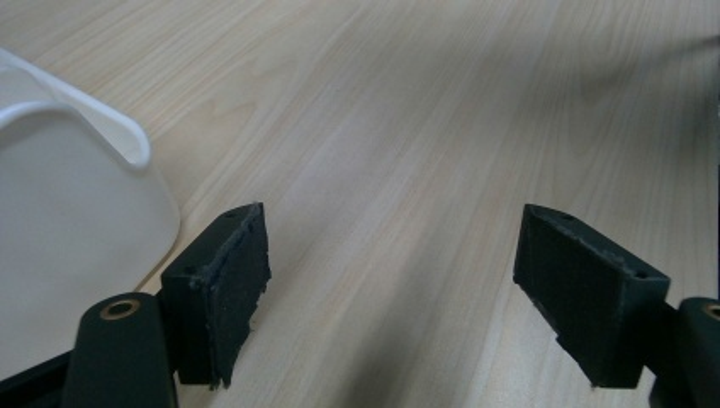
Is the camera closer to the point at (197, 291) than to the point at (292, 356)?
yes
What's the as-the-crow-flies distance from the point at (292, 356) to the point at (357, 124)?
119 mm
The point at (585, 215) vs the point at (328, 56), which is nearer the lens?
the point at (585, 215)
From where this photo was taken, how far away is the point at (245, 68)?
218 mm
